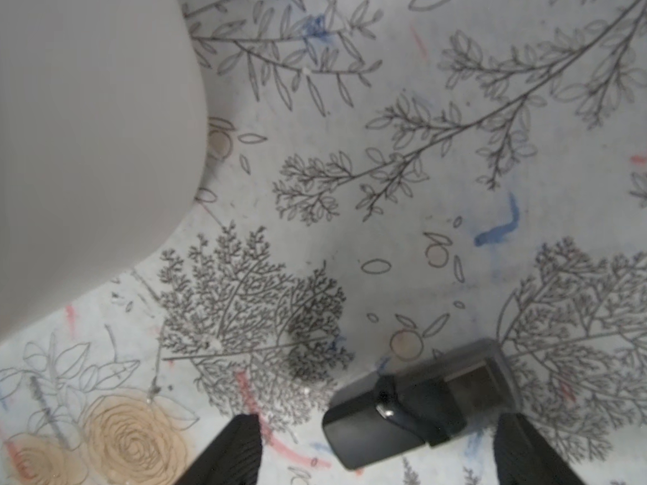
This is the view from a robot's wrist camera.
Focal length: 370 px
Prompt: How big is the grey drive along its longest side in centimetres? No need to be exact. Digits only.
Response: 5

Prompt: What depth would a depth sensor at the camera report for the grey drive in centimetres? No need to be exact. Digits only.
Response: 10

